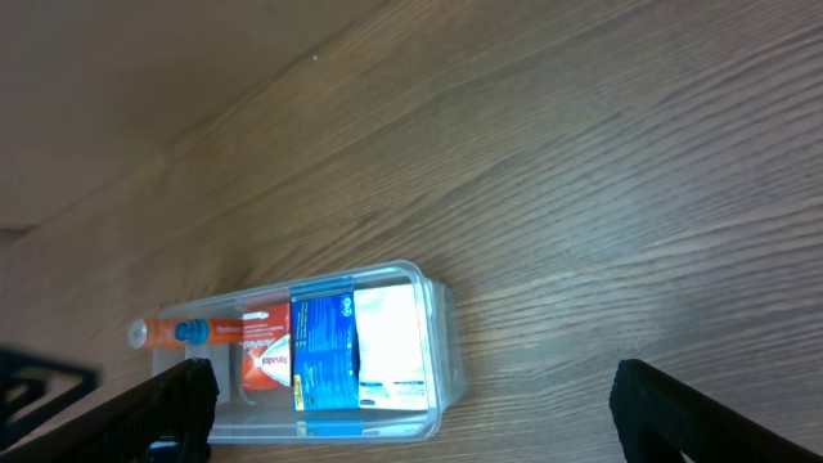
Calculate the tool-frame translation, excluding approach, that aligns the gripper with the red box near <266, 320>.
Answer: 159 millimeters to the left, 214 millimeters down
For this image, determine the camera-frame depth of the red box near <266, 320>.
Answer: 465 millimeters
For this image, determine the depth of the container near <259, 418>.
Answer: 440 millimeters
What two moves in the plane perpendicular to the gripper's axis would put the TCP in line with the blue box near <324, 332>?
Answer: 85 millimeters to the left, 196 millimeters down
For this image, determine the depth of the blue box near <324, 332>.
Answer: 419 millimeters
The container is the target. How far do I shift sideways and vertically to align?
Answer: 160 millimeters to the left, 294 millimeters down
